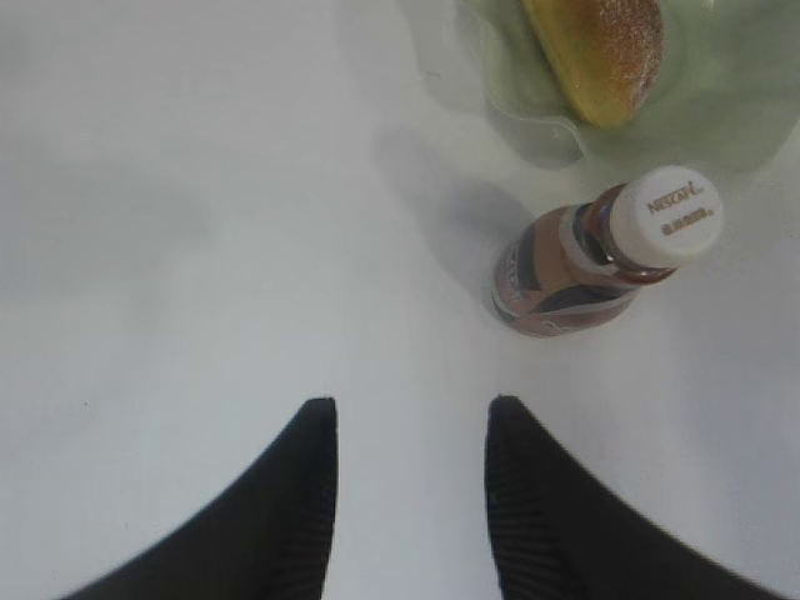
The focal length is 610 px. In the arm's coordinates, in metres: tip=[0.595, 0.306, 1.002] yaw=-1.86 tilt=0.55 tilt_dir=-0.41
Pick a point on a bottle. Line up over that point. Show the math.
Bottle: at (584, 259)
Spot straight below the gripper: (374, 407)
Offset right in the image ~ 0.074 m
Offset up in the image ~ 0.060 m
Image right, in the arm's axes = (cos(yaw), sin(yaw)) = (cos(-1.86), sin(-1.86)) = (-0.285, -0.958)
Image up, in the arm's axes = (-sin(yaw), cos(yaw)) = (0.958, -0.285)
Move = offset right * image right + offset up * image up = 0.074 * (-0.285, -0.958) + 0.060 * (0.958, -0.285) = (0.036, -0.088) m
New position = tip + move = (0.595, 0.306) + (0.036, -0.088) = (0.631, 0.218) m
Length of the move = sqrt(0.036**2 + (-0.088)**2) = 0.095 m
Lined up before moving (within 0.02 m)? 0.095 >= 0.02, so no
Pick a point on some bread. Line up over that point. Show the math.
Bread: at (604, 44)
Spot straight below the gripper: (374, 407)
Offset right in the image ~ 0.115 m
Offset up in the image ~ 0.190 m
Image right, in the arm's axes = (cos(yaw), sin(yaw)) = (cos(-1.86), sin(-1.86)) = (-0.285, -0.958)
Image up, in the arm's axes = (-sin(yaw), cos(yaw)) = (0.958, -0.285)
Move = offset right * image right + offset up * image up = 0.115 * (-0.285, -0.958) + 0.190 * (0.958, -0.285) = (0.149, -0.164) m
New position = tip + move = (0.595, 0.306) + (0.149, -0.164) = (0.744, 0.142) m
Length of the move = sqrt(0.149**2 + (-0.164)**2) = 0.222 m
Lined up before moving (within 0.02 m)? 0.222 >= 0.02, so no
